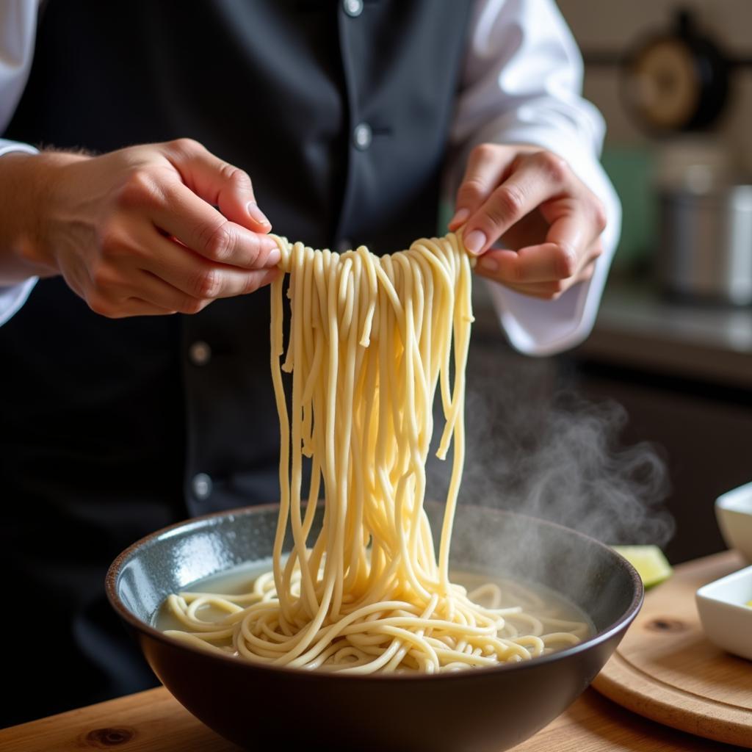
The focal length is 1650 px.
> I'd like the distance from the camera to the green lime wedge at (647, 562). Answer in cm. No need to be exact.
about 117 cm
